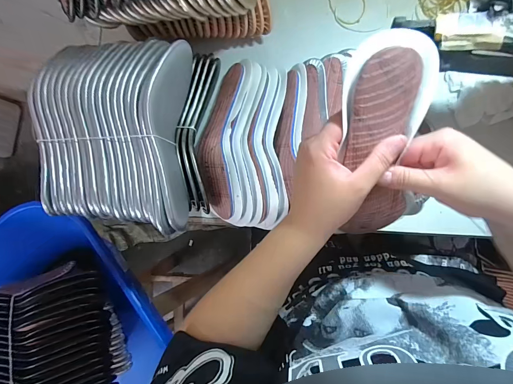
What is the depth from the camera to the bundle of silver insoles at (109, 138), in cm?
38.8
